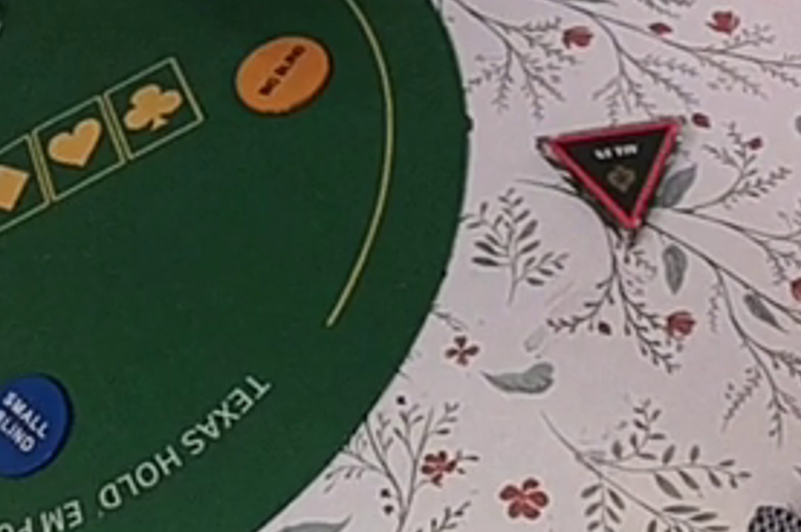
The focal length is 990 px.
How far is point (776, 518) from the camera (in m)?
0.298
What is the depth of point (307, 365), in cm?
39.3
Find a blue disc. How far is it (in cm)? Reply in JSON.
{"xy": [24, 429], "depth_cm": 38.7}
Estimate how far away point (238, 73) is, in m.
0.506
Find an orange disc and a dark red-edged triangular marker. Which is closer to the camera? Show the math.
Orange disc: pixel (281, 76), depth ≈ 49.8 cm
Dark red-edged triangular marker: pixel (614, 163), depth ≈ 42.3 cm
Depths: 42.3 < 49.8
Closer to the camera: dark red-edged triangular marker
